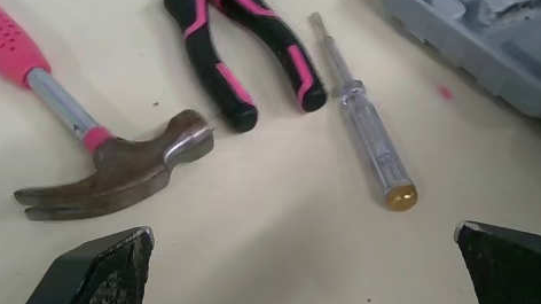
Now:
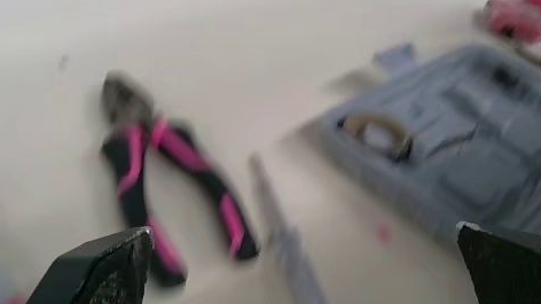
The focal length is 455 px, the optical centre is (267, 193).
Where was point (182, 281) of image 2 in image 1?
[253, 124]
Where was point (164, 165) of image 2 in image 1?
[227, 19]
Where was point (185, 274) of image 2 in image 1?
[256, 114]
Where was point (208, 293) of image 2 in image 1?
[277, 135]
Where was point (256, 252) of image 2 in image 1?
[322, 102]
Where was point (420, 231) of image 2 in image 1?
[483, 92]
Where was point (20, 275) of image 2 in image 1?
[100, 111]
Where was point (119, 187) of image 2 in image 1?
[186, 36]
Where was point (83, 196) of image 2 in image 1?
[150, 45]
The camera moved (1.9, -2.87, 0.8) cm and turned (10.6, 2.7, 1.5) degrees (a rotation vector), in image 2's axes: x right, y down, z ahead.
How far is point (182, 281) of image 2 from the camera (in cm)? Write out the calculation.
Same point in image 1: (253, 124)
Lens distortion: small
Corrected for the turn = (253, 124) rotated by (-10.6, -2.7, -1.5) degrees = (231, 209)
Shift in y = 209 − 281 = -72 px
Pixels from centre = 209 − 193 = 16 px
Depth = (focal length × move down − pixels from centre × move ahead) / shift = (455 × (-2.87) − 16 × 0.8) / (-72) = (-1305.85 − 12.8) / (-72) = -1318.65 / (-72) = 18.3 cm
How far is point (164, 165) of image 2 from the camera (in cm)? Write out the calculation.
Same point in image 1: (227, 19)
Lens distortion: small
Corrected for the turn = (227, 19) rotated by (-10.6, -2.7, -1.5) degrees = (205, 111)
Shift in y = 111 − 165 = -54 px
Pixels from centre = 111 − 193 = -82 px
Depth = (focal length × move down − pixels from centre × move ahead) / shift = (455 × (-2.87) − (-82) × 0.8) / (-54) = (-1305.85 − (-65.6)) / (-54) = -1240.25 / (-54) = 23.0 cm
